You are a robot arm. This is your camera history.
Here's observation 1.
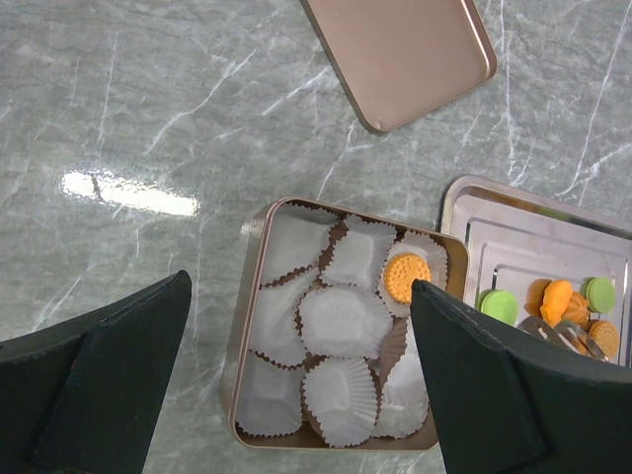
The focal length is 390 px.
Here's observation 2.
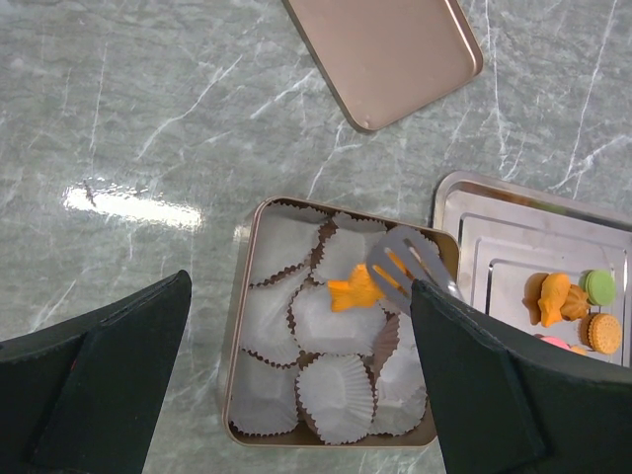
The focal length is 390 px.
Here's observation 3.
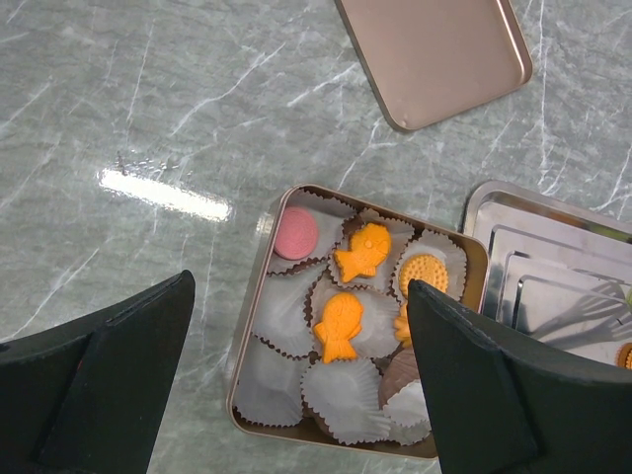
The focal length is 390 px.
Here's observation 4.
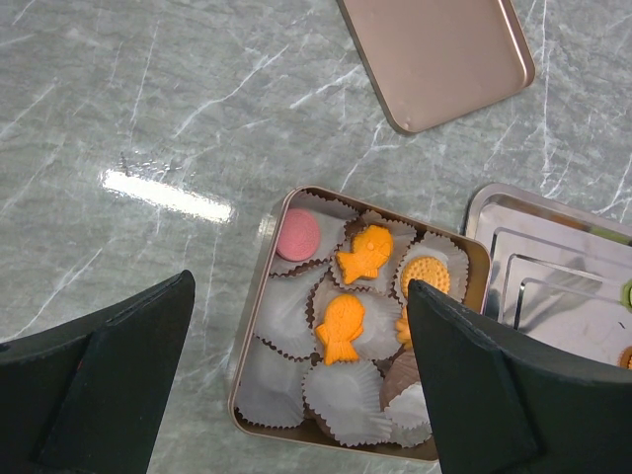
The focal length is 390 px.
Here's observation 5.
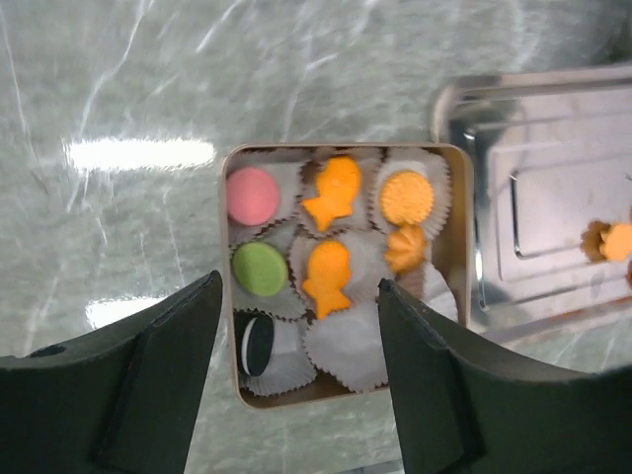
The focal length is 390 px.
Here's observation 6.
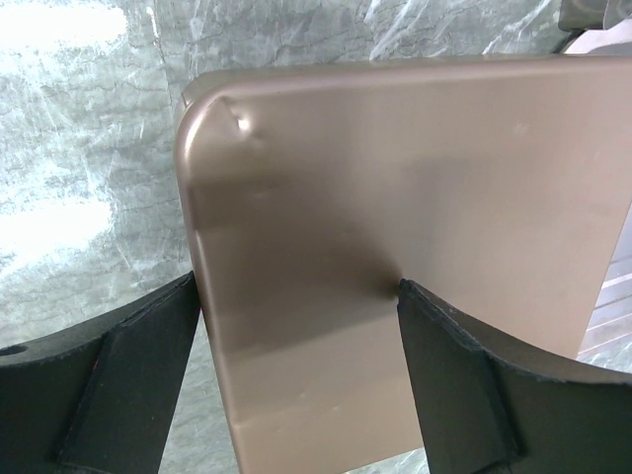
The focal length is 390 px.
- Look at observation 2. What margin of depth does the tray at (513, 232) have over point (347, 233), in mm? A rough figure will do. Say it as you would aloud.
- Eighty-six millimetres.
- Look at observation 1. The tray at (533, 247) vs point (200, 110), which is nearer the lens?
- Point (200, 110).
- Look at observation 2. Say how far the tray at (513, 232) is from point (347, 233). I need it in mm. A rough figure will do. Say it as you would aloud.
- Two hundred fifteen millimetres.
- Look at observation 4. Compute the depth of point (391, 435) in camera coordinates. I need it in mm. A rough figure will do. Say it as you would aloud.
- Three hundred twenty-four millimetres.
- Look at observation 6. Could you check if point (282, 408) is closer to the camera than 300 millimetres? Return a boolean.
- True
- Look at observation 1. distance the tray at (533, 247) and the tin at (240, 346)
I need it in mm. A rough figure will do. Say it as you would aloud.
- Three hundred fifty-six millimetres.
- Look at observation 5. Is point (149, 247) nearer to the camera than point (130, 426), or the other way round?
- Point (130, 426).
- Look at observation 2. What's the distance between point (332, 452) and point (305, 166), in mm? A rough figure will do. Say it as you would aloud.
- Two hundred sixty-four millimetres.
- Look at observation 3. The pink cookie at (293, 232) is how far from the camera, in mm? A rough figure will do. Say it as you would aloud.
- Three hundred nineteen millimetres.
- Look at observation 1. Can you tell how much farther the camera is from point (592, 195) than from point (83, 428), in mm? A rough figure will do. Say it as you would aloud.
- Four hundred millimetres.
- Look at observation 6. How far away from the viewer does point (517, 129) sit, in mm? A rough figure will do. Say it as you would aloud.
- One hundred thirty-five millimetres.
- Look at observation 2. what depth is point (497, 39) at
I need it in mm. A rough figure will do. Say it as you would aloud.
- Four hundred forty-eight millimetres.
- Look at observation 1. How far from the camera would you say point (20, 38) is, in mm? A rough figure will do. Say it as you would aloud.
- Two hundred seventy-eight millimetres.
